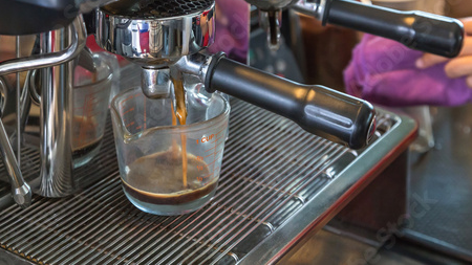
Measure the width of the glass espresso cup @ x=170, y=149 from the image. I need it in cm. Digits only.
Answer: 7.6
Need depth of the glass espresso cup @ x=170, y=149 from the camera. I need it in cm. Digits only.
Answer: 58.7
